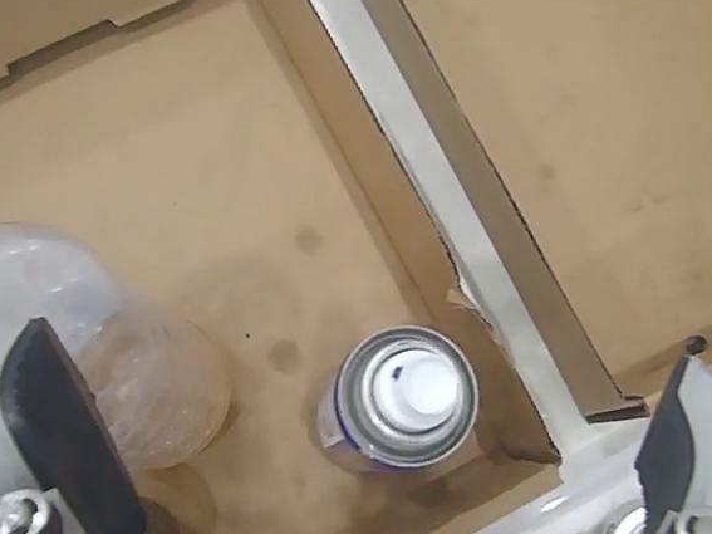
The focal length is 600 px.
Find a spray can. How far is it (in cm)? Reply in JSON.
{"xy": [404, 397], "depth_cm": 17.5}
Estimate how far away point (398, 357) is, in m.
0.18
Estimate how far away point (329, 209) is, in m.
0.29
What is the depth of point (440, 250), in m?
0.23
